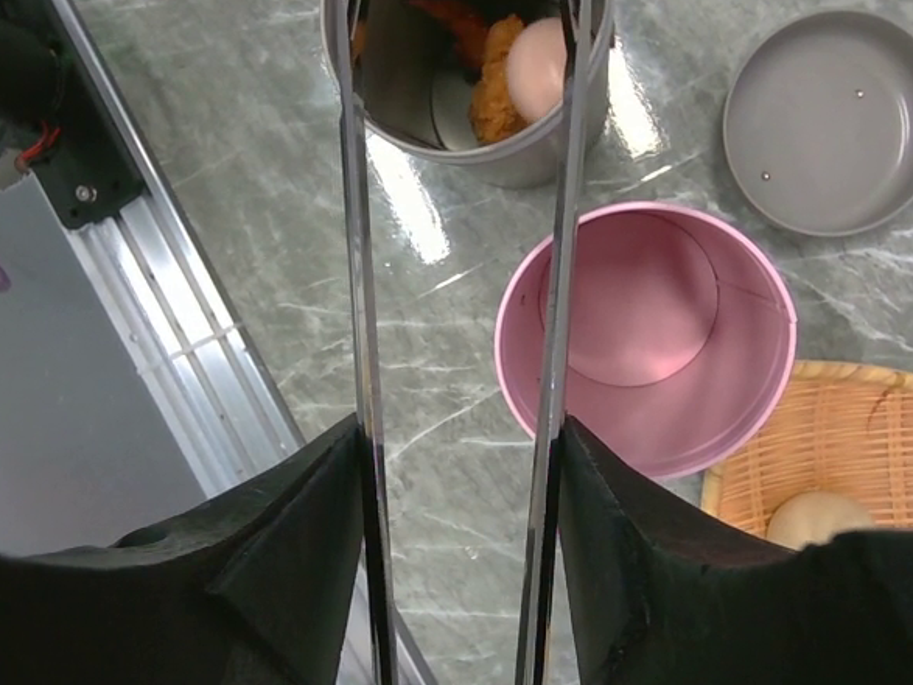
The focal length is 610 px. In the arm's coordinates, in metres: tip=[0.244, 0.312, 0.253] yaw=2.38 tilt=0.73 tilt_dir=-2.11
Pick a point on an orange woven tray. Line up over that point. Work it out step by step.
Orange woven tray: at (873, 435)
Spot straight below the gripper: (522, 354)
Offset right in the image ≈ 0.182 m
Offset up in the image ≈ -0.062 m
Image right, in the arm's axes = (cos(yaw), sin(yaw)) = (cos(2.38), sin(2.38)) = (-0.724, 0.690)
Image up, in the arm's axes = (-sin(yaw), cos(yaw)) = (-0.690, -0.724)
Move = offset right × image right + offset up × image up = 0.182 × (-0.724, 0.690) + (-0.062) × (-0.690, -0.724) = (-0.089, 0.170) m
Goal = tip + move = (0.244, 0.312) + (-0.089, 0.170) = (0.155, 0.482) m
Length of the move = √((-0.089)² + 0.170²) = 0.192 m
Lined up before moving (within 0.02 m)? 0.192 ≥ 0.02, so no
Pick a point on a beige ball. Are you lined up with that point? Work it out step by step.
Beige ball: at (811, 517)
Spot straight below the gripper: (522, 354)
Offset right in the image ≈ 0.150 m
Offset up in the image ≈ -0.108 m
Image right, in the arm's axes = (cos(yaw), sin(yaw)) = (cos(2.38), sin(2.38)) = (-0.724, 0.690)
Image up, in the arm's axes = (-sin(yaw), cos(yaw)) = (-0.690, -0.724)
Move = offset right × image right + offset up × image up = 0.150 × (-0.724, 0.690) + (-0.108) × (-0.690, -0.724) = (-0.034, 0.182) m
Goal = tip + move = (0.244, 0.312) + (-0.034, 0.182) = (0.210, 0.494) m
Length of the move = √((-0.034)² + 0.182²) = 0.185 m
Lined up (within 0.02 m)? 0.185 ≥ 0.02, so no
